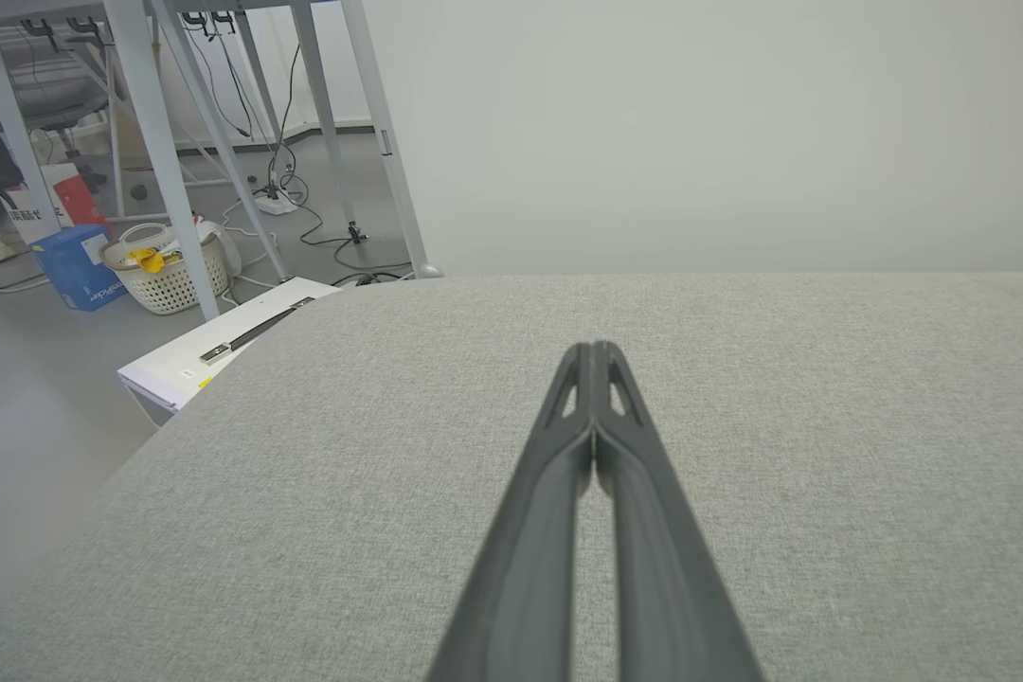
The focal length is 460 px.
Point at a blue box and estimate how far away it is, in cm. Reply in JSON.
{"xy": [89, 285], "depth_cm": 117.7}
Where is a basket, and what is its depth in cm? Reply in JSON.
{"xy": [161, 290], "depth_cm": 109.8}
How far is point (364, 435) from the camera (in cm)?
28.5
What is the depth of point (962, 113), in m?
0.50
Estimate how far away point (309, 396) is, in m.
0.32
